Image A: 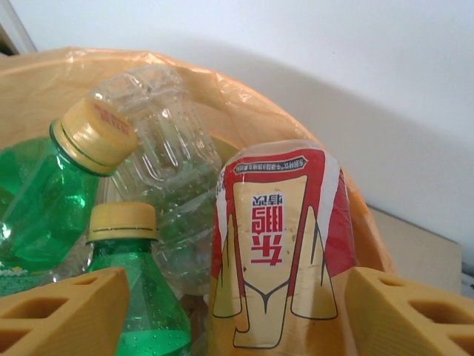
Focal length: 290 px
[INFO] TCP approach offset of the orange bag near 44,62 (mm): 103
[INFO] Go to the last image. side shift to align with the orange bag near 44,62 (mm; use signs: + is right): -108
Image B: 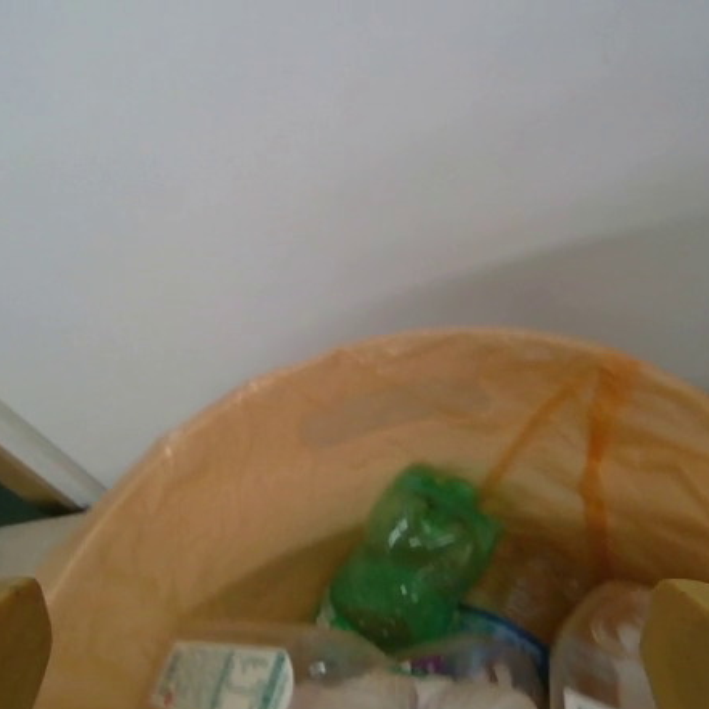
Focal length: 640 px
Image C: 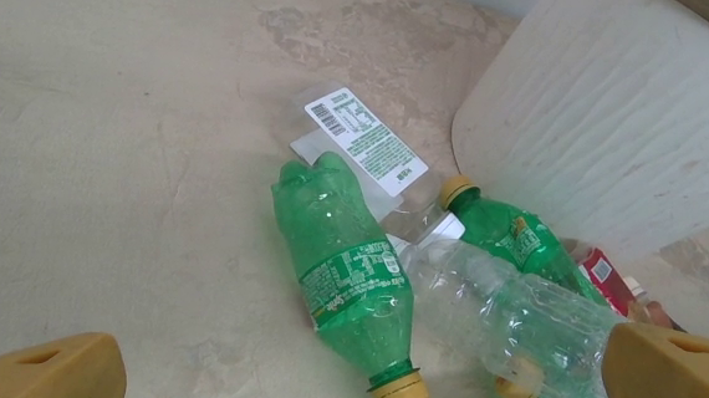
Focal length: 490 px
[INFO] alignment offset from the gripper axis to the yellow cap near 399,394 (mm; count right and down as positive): (+22, +146)
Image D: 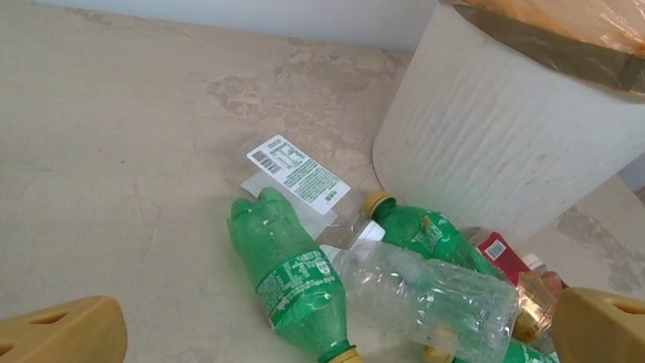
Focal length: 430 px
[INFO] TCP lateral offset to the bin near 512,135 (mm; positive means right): +149
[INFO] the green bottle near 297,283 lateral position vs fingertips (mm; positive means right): -26
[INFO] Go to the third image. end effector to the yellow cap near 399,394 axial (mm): 110
